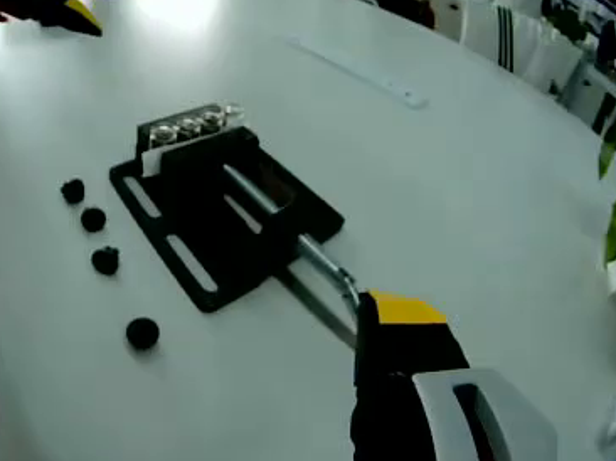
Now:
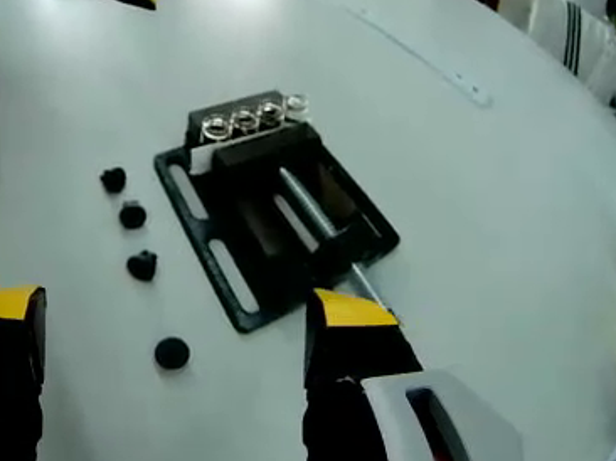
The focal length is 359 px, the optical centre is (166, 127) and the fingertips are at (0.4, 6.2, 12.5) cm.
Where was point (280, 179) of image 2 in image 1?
[225, 175]
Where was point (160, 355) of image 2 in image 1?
[132, 335]
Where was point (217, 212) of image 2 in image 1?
[170, 211]
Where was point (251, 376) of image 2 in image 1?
[218, 349]
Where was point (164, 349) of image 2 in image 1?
[135, 329]
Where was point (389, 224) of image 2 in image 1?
[332, 208]
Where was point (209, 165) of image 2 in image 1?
[158, 167]
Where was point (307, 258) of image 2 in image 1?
[255, 241]
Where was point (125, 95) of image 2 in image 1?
[78, 115]
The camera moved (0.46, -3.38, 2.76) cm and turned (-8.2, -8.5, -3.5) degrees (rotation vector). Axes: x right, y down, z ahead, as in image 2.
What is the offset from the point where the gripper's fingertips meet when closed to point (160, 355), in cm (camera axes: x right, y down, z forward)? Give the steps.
Same point in image 1: (132, 335)
Lens distortion: too large to triangulate
Depth ≈ 16.3 cm
Right of the camera ≈ -0.3 cm
Down from the camera ≈ 12.2 cm
Offset = (right, down, depth) − fingertips = (-0.3, 12.2, 16.3) − (0.4, 6.2, 12.5) = (-0.7, 6.0, 3.8) cm
Between the fingers? no
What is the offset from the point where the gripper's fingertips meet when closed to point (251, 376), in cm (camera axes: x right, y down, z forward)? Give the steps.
Same point in image 1: (218, 349)
Lens distortion: too large to triangulate
Depth ≈ 16.3 cm
Right of the camera ≈ 4.8 cm
Down from the camera ≈ 14.0 cm
Offset = (right, down, depth) − fingertips = (4.8, 14.0, 16.3) − (0.4, 6.2, 12.5) = (4.4, 7.8, 3.8) cm
Between the fingers? no
